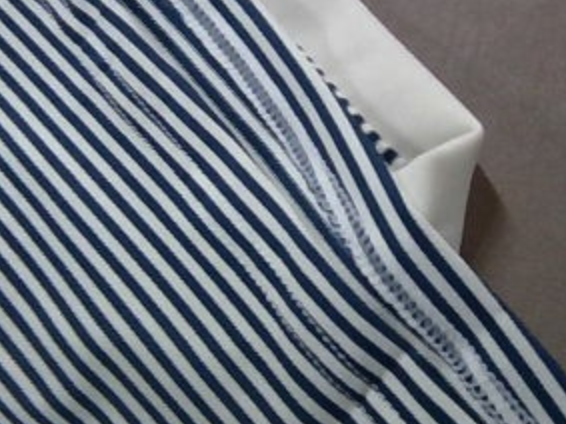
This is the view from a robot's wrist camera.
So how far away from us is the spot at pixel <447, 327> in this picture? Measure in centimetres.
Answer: The distance from the camera to the spot at pixel <447, 327> comes out to 21.8 cm.
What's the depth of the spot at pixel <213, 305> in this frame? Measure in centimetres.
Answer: The distance from the camera to the spot at pixel <213, 305> comes out to 24.5 cm.
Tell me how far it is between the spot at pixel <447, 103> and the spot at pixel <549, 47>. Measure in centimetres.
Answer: In the real scene, the spot at pixel <447, 103> and the spot at pixel <549, 47> are separated by 3.4 cm, point to point.
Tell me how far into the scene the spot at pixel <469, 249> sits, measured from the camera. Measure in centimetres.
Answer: The spot at pixel <469, 249> is at a depth of 23.3 cm.
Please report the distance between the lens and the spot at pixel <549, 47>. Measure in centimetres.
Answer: The distance between the lens and the spot at pixel <549, 47> is 24.4 cm.
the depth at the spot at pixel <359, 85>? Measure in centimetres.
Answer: The distance from the camera to the spot at pixel <359, 85> is 25.4 cm.
